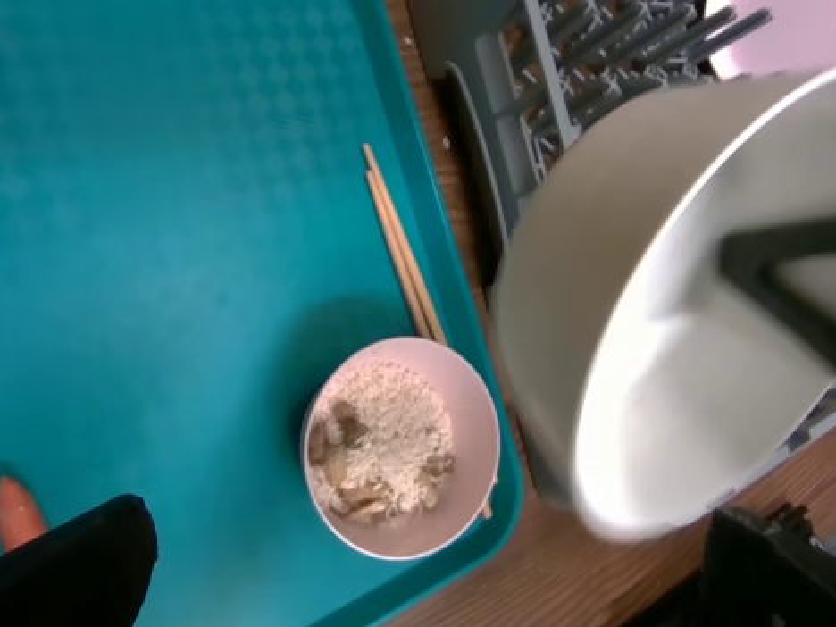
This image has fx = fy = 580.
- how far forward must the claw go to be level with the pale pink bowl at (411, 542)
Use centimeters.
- about 16.7 centimeters
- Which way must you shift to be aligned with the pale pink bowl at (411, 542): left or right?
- left
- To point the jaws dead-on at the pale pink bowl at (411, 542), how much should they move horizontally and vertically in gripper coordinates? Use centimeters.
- left by 1.0 centimeters, then down by 18.1 centimeters
